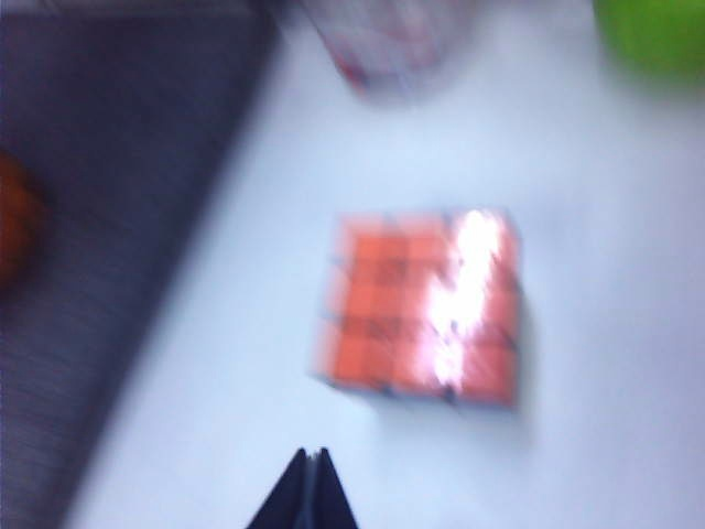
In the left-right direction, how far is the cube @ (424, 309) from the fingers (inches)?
right 1.1 inches
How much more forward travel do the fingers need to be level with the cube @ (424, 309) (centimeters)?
6.1 centimeters
